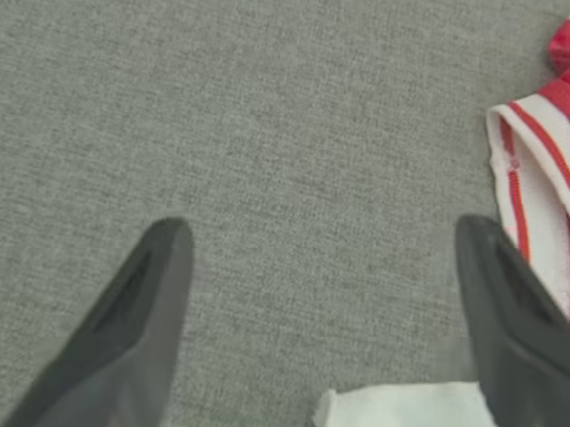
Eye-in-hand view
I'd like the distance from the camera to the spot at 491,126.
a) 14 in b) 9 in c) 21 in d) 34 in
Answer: b
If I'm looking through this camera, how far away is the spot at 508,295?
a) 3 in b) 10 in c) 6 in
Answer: a
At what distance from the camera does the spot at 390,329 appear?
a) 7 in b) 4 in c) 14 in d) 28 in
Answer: a
